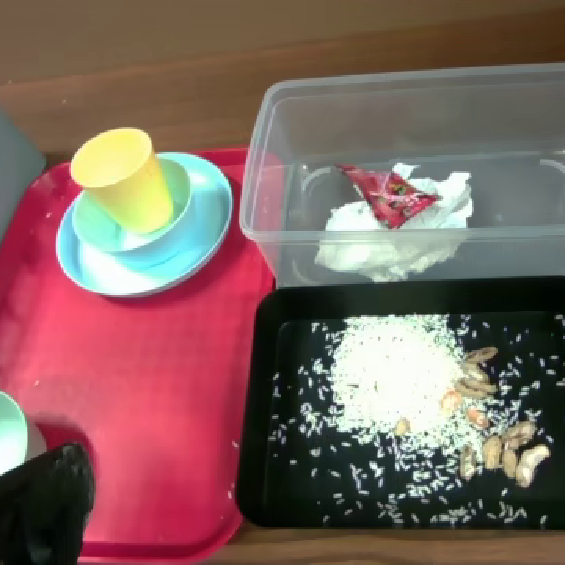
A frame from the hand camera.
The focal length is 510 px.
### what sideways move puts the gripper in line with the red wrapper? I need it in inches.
right by 2.0

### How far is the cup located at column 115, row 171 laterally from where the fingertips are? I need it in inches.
left by 8.0

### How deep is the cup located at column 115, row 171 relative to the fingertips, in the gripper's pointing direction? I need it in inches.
15.2

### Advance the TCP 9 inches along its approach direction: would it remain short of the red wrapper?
yes

